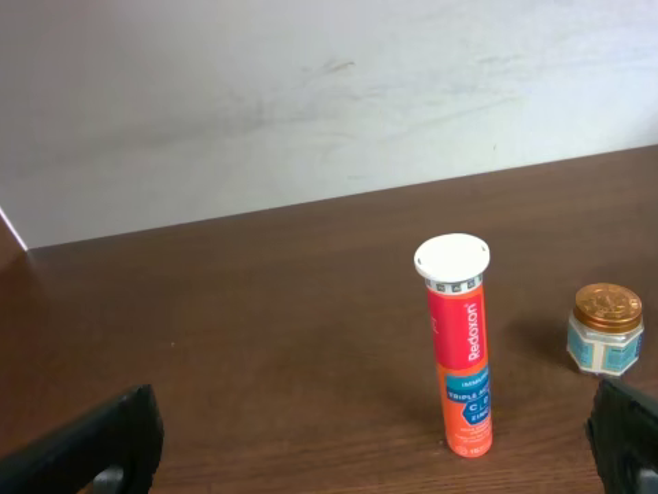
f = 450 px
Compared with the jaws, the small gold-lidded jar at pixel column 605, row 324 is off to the right.
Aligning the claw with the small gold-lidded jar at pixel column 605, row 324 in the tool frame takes 0.139 m to the right and 0.090 m down.
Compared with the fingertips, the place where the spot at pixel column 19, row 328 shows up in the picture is higher.
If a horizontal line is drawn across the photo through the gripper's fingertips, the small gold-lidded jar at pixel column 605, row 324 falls above it.
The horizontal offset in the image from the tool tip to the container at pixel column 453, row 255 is 0.033 m to the right.
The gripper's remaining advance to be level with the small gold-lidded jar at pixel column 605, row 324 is 0.153 m.
